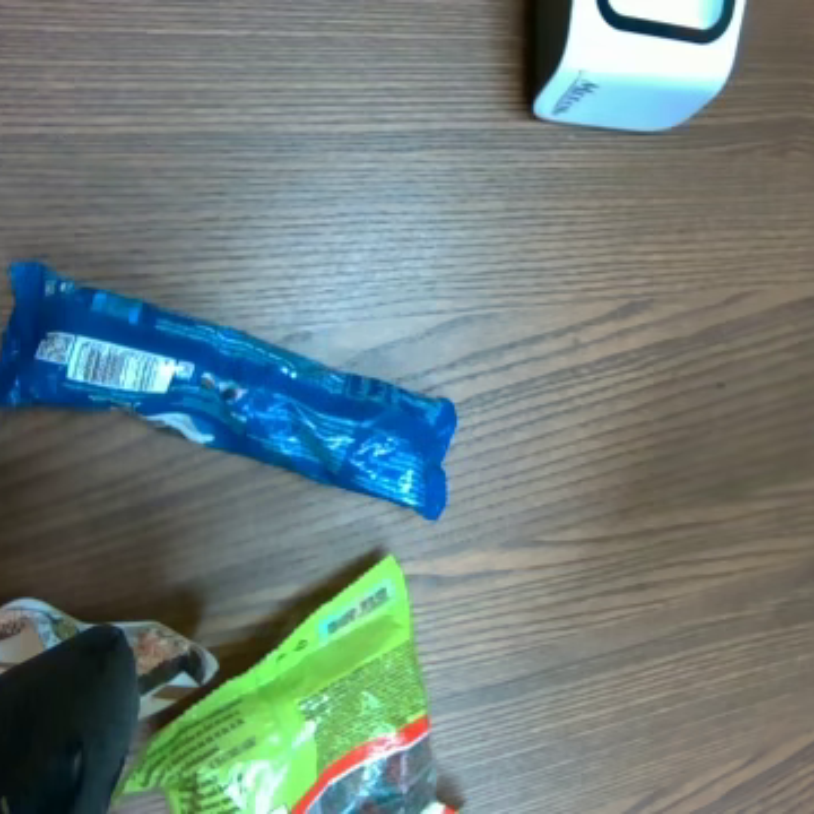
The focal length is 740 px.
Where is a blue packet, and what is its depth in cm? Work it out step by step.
Location: (105, 351)
Endpoints: (5, 331), (445, 445)
Apparent size = √((445 − 5)² + (445 − 331)²) = 455 px
Real size ≈ 18.5 cm
Depth = focal length × real size / apparent size = 740 × 18.5 / 455 = 30.1 cm
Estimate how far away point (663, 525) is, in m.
0.42
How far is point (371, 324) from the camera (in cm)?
35.6
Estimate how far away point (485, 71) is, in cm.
37.0
